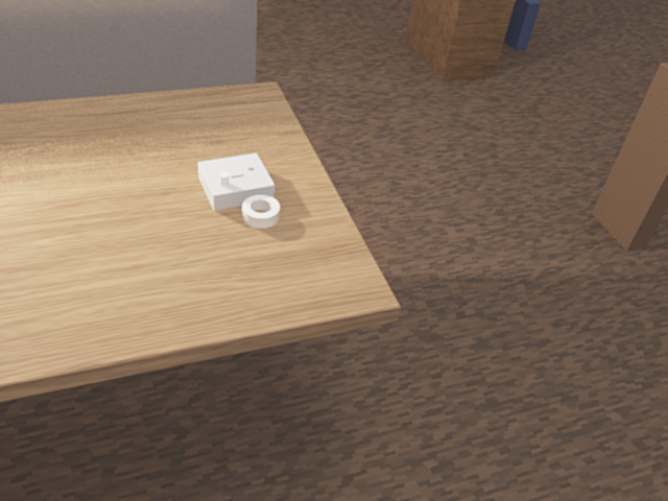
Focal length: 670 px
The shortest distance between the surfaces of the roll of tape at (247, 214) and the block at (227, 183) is 6 mm.
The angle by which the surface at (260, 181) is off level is 1 deg.
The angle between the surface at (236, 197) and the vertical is 1 deg.
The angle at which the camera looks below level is 42 deg.
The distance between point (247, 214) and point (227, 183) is 64 mm.
